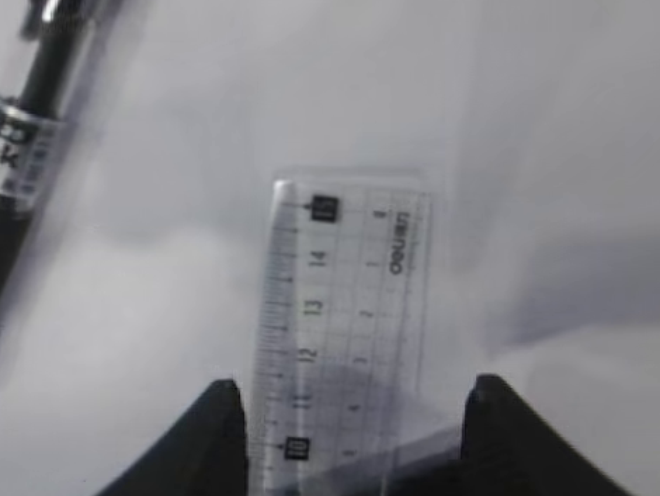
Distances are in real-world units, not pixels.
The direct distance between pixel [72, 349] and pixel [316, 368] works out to 5.0 cm.
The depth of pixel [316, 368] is 14.6 cm.
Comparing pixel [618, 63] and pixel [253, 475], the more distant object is pixel [253, 475].
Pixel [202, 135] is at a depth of 13.3 cm.
